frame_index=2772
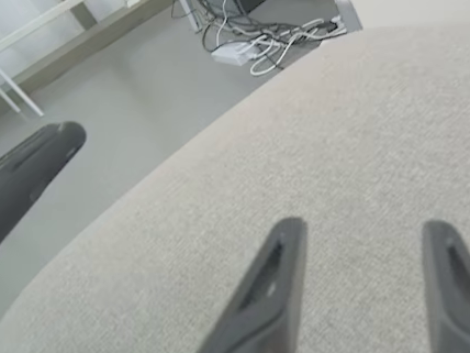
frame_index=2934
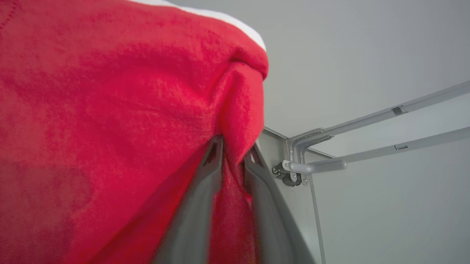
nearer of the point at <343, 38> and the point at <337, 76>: the point at <343, 38>
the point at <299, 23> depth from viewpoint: 16 inches
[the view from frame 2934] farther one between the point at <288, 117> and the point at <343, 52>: the point at <288, 117>
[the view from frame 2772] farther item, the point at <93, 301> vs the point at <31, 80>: the point at <31, 80>
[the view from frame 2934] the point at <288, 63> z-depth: 20 inches
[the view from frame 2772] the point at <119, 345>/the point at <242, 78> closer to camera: the point at <119, 345>
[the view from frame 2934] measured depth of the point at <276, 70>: 21 inches
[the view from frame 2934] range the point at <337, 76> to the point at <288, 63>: 6 inches
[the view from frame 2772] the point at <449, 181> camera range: 11 inches
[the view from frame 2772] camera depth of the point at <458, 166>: 12 inches
